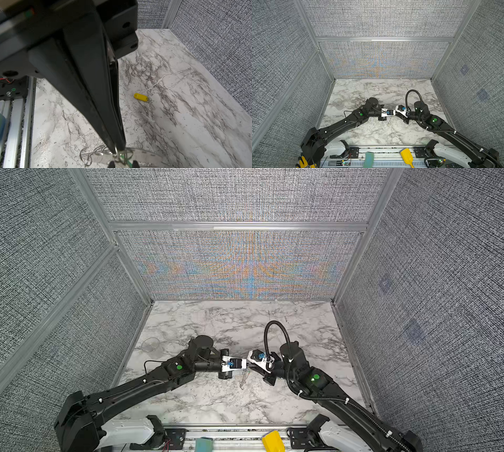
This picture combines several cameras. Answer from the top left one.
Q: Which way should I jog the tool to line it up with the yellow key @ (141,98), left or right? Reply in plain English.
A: The yellow key @ (141,98) lies to the gripper's right.
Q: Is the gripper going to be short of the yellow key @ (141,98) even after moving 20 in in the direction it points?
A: No.
